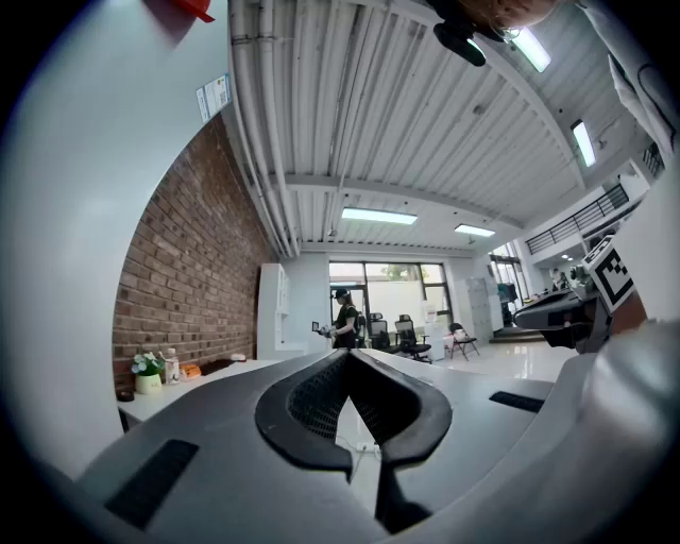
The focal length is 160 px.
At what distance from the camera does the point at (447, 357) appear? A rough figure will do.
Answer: ~10 ft
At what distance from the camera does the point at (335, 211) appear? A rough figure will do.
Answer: ~9 ft
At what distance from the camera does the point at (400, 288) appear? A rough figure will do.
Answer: ~13 ft
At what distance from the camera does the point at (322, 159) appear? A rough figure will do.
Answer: ~6 ft
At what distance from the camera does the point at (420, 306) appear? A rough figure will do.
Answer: ~13 ft
